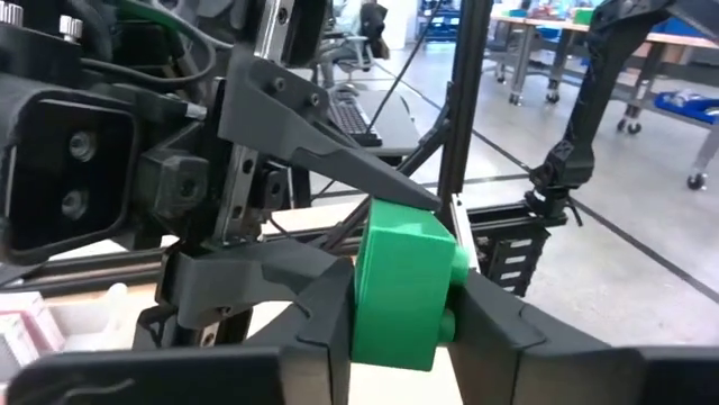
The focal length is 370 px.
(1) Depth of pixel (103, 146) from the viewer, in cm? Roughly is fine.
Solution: Pixel (103, 146) sits about 11 cm away.
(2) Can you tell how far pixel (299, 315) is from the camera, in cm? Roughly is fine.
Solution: The camera is 7 cm from pixel (299, 315).
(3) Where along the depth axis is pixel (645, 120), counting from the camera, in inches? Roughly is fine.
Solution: Close to 162 in.
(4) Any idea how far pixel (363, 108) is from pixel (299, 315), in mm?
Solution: It's about 1061 mm.
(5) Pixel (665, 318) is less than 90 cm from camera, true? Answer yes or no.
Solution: No.
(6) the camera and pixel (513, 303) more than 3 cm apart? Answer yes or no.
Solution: Yes.
